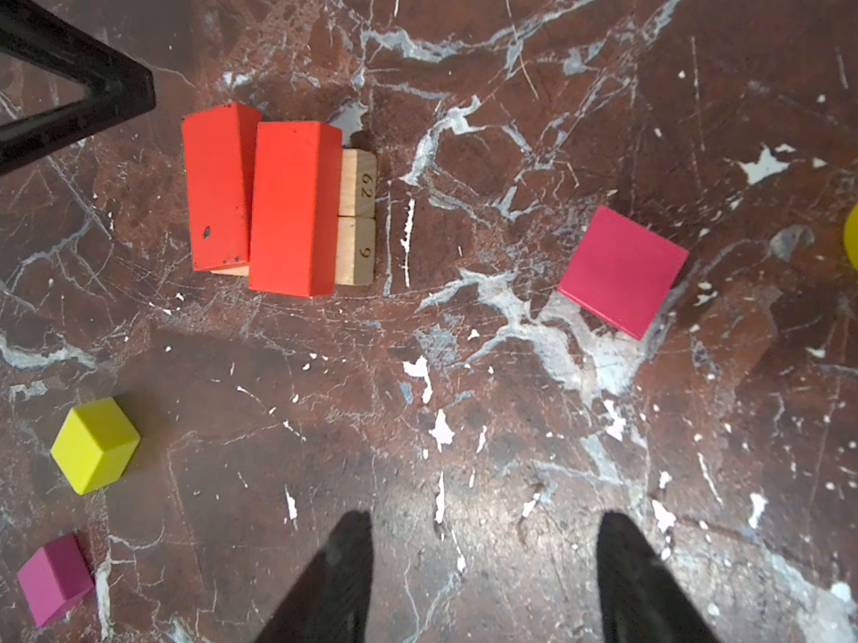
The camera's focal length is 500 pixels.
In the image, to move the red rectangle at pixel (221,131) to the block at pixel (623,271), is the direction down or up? Down
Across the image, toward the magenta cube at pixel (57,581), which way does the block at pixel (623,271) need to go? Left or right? Left
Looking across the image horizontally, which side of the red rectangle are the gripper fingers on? Right
